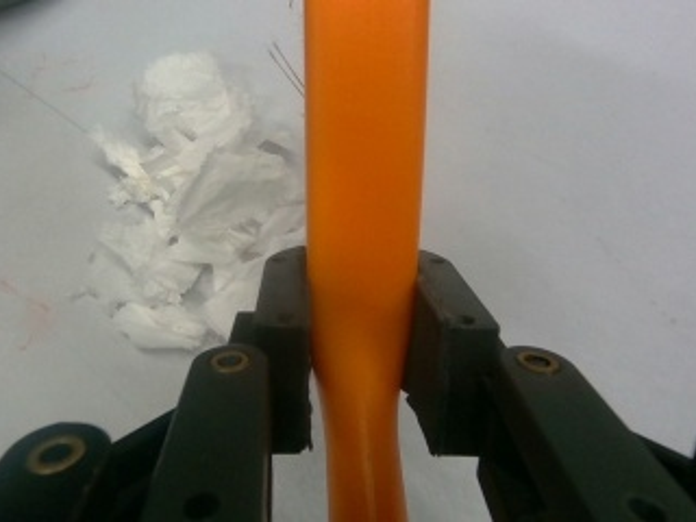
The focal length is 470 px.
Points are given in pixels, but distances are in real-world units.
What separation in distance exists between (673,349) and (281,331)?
17.6cm

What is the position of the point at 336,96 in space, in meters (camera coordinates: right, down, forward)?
(-0.002, -0.028, 0.081)

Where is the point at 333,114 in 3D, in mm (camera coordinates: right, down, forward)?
(-3, -25, 81)

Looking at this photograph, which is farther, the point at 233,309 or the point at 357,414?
the point at 233,309

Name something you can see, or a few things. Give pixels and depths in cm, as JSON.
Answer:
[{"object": "orange handle", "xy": [368, 164], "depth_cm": 8.4}, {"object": "paper", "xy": [190, 218], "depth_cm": 20.6}]

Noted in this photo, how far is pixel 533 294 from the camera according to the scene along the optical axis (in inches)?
7.92

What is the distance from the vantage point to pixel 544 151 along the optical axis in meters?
0.22

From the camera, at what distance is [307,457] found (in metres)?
0.19

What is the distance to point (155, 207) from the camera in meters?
0.24

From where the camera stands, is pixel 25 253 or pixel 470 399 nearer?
pixel 470 399

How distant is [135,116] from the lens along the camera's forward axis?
0.859 ft

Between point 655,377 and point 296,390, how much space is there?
16.6cm

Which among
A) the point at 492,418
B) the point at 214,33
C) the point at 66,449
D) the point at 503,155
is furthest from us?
the point at 214,33

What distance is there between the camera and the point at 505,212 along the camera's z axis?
0.21m

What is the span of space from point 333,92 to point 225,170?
0.13 m

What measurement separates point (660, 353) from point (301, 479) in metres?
0.15

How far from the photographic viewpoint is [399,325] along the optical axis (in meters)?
0.09

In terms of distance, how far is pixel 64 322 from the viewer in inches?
8.81
